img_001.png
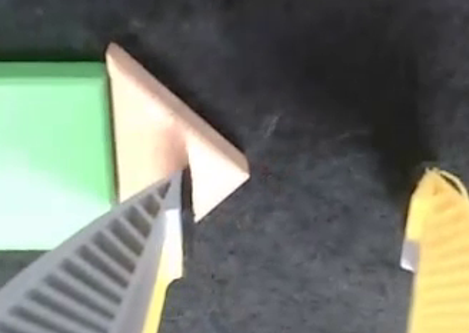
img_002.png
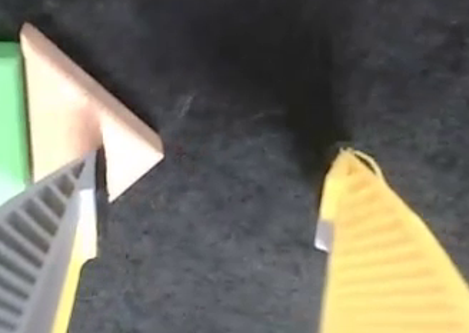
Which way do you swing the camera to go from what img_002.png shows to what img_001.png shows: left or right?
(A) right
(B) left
B
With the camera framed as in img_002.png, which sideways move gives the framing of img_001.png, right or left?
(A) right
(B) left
B
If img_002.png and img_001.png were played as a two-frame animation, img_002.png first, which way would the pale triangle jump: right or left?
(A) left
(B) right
B
